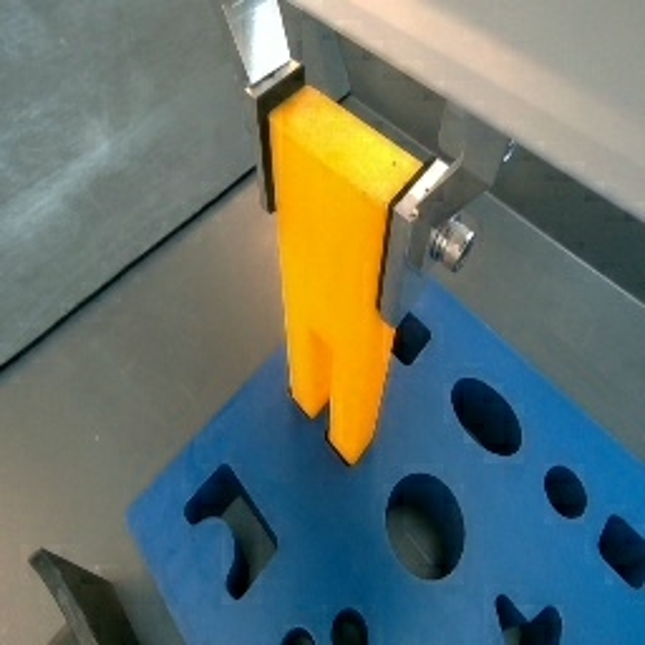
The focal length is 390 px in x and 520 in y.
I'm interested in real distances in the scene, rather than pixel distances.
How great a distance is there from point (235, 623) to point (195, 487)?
5.8 centimetres

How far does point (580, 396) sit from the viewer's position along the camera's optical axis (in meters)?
0.296

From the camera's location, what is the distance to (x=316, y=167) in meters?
0.117

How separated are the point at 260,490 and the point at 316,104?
0.159 m

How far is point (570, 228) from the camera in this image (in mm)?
352

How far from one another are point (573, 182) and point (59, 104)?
44.3 cm

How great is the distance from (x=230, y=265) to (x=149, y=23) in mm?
188

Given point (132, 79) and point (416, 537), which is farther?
point (132, 79)

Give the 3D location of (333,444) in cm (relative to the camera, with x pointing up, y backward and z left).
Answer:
(-5.2, -22.5, -1.1)

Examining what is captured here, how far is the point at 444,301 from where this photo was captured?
0.275 m

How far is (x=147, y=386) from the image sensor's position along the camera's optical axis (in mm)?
306

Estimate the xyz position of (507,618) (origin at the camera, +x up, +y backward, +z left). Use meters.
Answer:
(-0.115, -0.201, -0.099)

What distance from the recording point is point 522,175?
1.198ft

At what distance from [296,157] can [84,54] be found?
0.322 m

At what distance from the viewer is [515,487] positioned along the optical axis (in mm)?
218

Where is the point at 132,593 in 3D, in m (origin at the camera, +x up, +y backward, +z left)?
(-0.127, -0.243, 0.114)

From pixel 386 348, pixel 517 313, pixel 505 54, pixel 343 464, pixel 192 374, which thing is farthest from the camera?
pixel 517 313

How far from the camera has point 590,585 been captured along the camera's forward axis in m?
0.196

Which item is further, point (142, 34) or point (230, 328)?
point (142, 34)

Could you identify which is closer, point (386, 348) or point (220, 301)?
point (386, 348)

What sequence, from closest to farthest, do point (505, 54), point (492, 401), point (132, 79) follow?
point (505, 54)
point (492, 401)
point (132, 79)

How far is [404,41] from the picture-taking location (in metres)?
0.079

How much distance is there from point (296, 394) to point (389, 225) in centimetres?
14.1
